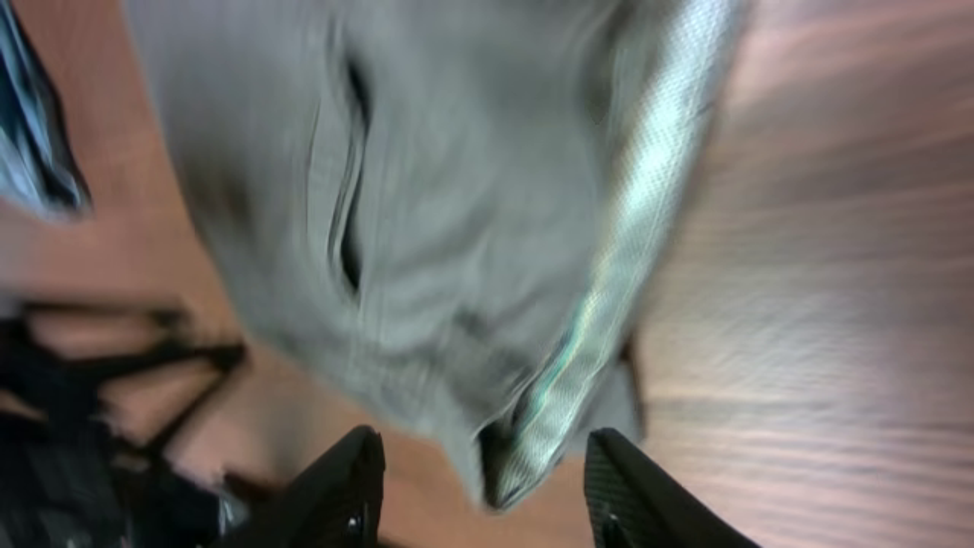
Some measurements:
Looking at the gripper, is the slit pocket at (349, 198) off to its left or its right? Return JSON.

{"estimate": "left"}

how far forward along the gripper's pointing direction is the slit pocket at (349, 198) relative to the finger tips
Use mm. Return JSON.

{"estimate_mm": 180}

